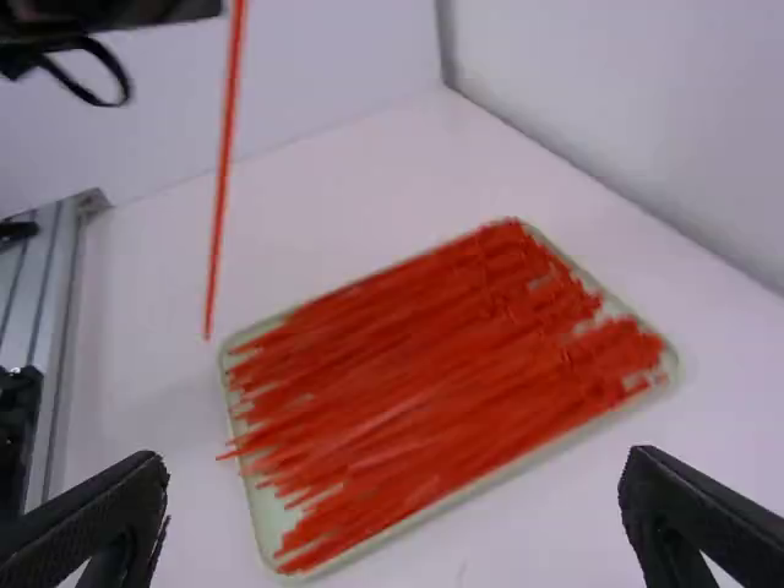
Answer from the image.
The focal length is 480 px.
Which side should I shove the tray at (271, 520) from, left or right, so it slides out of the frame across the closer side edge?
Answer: right
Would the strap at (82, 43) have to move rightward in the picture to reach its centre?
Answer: yes
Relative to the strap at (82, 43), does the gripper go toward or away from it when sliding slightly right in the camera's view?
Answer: away from
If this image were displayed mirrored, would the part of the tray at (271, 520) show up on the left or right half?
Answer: right
